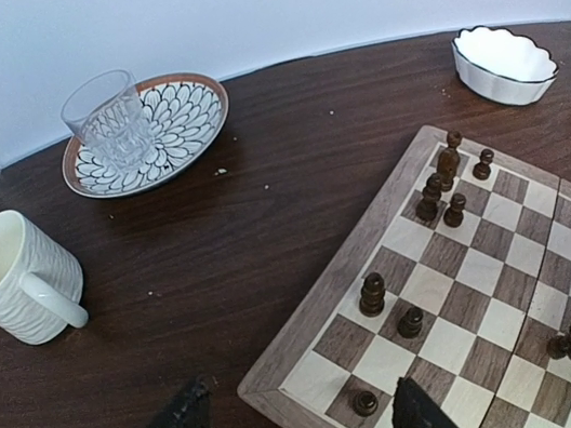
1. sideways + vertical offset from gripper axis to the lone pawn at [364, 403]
Right 1.4 inches and down 3.7 inches.
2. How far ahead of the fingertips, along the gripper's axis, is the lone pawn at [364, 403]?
2.5 inches.
